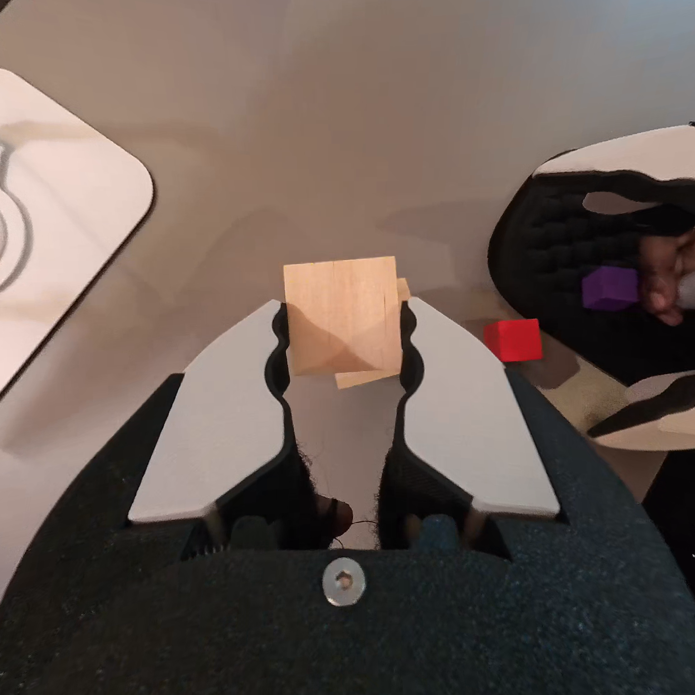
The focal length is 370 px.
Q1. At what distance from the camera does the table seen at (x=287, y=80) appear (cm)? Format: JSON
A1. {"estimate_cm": 25.5}

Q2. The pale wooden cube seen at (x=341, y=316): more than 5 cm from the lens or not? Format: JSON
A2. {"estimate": true}

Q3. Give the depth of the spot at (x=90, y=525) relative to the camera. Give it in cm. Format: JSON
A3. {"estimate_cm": 6.2}

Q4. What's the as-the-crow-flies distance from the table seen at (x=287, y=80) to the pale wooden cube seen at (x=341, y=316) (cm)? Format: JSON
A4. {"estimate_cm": 23.1}

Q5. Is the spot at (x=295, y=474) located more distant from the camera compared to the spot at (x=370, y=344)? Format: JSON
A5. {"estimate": false}

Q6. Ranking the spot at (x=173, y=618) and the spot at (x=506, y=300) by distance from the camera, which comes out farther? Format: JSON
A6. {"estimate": "spot at (x=506, y=300)"}

